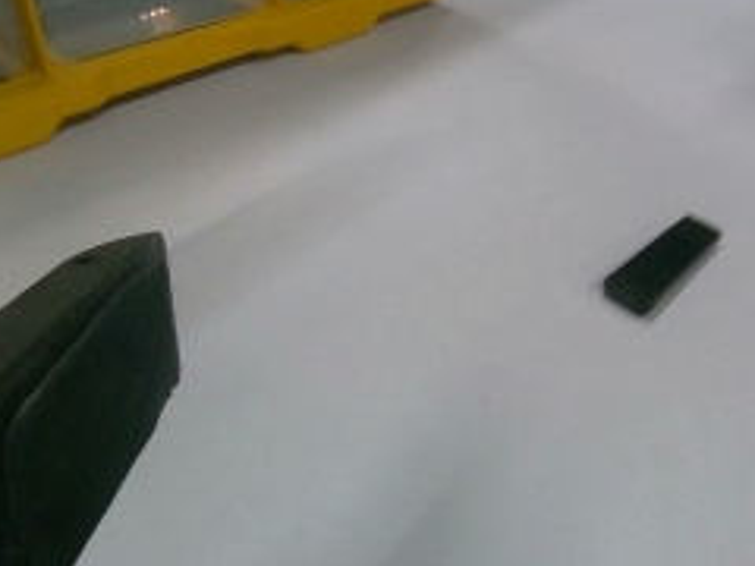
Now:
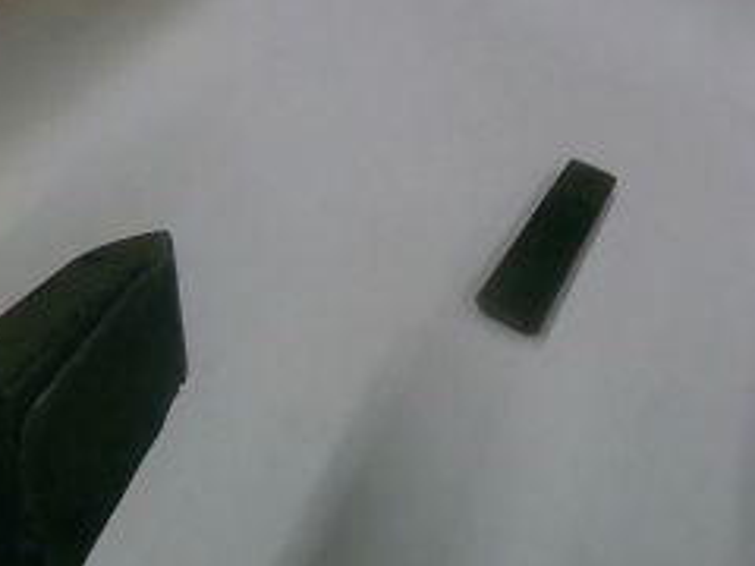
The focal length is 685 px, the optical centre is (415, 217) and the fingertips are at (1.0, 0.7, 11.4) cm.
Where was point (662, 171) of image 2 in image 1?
out of view
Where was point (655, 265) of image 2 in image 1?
[747, 297]
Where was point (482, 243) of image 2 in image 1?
[611, 255]
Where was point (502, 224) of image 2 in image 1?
[627, 247]
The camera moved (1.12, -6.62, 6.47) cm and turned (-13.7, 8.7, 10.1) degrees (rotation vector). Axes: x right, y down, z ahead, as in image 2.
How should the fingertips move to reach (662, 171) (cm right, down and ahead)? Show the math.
In image 1: out of view, so can't triangulate
Estimated depth ≈ 22.7 cm
Right of the camera = (x − centre x) × depth ÷ focal length = (662 − 415) × 22.7 ÷ 685 = 8.2 cm
Down from the camera = (y − centre y) × depth ÷ focal length = (171 − 217) × 22.7 ÷ 685 = -1.5 cm
Offset = (right, down, depth) − fingertips = (8.2, -1.5, 22.7) − (1.0, 0.7, 11.4) = (7.2, -2.2, 11.3) cm
If I closed now, would that point be between the fingertips? no
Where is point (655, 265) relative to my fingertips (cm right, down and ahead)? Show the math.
In image 1: (747, 297)
Lens distortion: small
With the camera's turn undone = (747, 297) rotated by (13.7, -8.7, -10.1) degrees = (623, 85)
Shift in y = 85 − 265 = -180 px
Pixels from centre = 85 − 217 = -132 px
Depth = (focal length × move down − pixels from centre × move ahead) ÷ shift = (685 × (-6.62) − (-132) × 6.47) ÷ (-180) = (-4534.7 − (-854.04)) ÷ (-180) = -3680.66 ÷ (-180) = 20.4 cm
Right of the camera = (x − centre x) × depth ÷ focal length = (655 − 415) × 20.4 ÷ 685 = 7.1 cm
Down from the camera = (y − centre y) × depth ÷ focal length = (265 − 217) × 20.4 ÷ 685 = 1.4 cm
Offset = (right, down, depth) − fingertips = (7.1, 1.4, 20.4) − (1.0, 0.7, 11.4) = (6.1, 0.7, 9.0) cm
If I closed now, would that point be between the fingertips? no
